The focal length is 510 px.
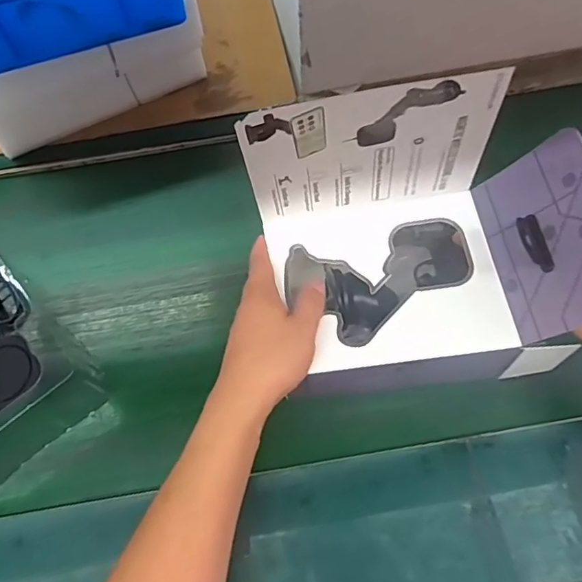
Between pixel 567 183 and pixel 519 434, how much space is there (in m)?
0.224

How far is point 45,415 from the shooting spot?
0.491m

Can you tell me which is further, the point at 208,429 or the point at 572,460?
the point at 572,460

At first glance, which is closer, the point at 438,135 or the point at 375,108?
the point at 375,108

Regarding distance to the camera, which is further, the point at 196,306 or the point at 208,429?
the point at 196,306

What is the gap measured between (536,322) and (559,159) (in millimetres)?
131

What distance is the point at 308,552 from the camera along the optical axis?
0.446 m

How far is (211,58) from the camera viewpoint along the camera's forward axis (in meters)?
0.692

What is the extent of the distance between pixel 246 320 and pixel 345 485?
168 mm

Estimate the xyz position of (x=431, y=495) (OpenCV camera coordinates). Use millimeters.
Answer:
(118, 172, 462)

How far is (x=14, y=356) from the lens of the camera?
0.447 m

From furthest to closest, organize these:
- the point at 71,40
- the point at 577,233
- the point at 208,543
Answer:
the point at 71,40
the point at 577,233
the point at 208,543

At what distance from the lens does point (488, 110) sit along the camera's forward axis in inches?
15.00

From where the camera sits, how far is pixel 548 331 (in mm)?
416

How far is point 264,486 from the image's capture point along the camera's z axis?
0.460 meters

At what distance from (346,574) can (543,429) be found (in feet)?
0.701

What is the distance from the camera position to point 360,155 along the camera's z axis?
416 mm

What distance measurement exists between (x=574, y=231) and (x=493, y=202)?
79 millimetres

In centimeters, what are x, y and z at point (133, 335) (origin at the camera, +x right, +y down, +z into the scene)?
(-16.6, 4.5, 53.3)

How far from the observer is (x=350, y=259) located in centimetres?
47.4

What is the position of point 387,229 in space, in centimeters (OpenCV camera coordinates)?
(8.9, -5.9, 48.1)

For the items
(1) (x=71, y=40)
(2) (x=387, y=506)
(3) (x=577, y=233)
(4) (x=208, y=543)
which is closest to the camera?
(4) (x=208, y=543)

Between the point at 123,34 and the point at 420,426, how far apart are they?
19.82 inches
